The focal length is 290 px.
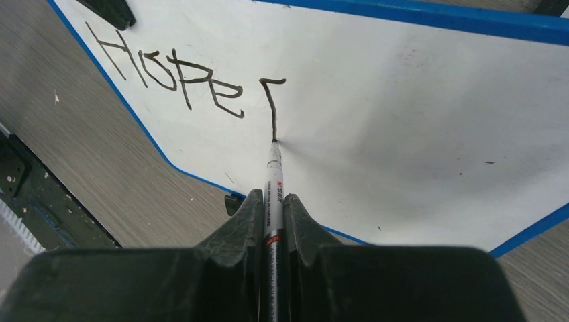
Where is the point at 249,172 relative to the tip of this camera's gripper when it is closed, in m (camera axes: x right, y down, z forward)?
(-0.024, -0.011, 0.101)

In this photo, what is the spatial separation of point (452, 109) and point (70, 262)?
0.13 m

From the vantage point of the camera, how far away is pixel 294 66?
137mm

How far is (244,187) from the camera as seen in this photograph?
0.916ft

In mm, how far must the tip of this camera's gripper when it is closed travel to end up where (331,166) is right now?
57

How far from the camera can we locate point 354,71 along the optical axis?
12.5 centimetres

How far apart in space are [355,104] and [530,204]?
0.10m

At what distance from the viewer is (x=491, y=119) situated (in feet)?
0.38

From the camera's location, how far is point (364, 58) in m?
0.12

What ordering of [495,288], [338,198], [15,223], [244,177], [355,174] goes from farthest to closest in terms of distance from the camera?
[15,223]
[244,177]
[338,198]
[355,174]
[495,288]

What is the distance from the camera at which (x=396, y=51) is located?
0.11 m

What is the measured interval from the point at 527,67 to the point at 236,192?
0.25 metres

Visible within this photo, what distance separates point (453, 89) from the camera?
0.11 meters

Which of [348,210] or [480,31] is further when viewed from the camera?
[348,210]

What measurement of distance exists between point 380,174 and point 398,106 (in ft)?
0.18

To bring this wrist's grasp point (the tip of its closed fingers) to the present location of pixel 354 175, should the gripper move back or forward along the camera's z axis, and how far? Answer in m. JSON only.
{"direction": "forward", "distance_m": 0.039}

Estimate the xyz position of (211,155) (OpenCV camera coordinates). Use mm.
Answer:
(-61, -8, 255)

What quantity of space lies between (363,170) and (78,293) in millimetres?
165

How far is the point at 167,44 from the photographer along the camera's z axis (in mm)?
163

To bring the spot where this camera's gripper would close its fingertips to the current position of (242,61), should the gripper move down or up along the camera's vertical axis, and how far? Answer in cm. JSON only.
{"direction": "up", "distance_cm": 7.1}

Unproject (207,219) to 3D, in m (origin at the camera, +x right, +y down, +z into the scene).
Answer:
(-0.087, 0.064, 0.344)

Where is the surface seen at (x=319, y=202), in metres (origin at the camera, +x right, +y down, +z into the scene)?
(0.032, 0.031, 0.238)

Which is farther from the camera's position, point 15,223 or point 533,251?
point 15,223

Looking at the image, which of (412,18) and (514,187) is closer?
(412,18)

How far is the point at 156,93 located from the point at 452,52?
18.9cm

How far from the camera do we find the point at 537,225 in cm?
14.9

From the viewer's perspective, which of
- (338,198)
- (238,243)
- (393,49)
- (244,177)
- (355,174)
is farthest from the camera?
(244,177)
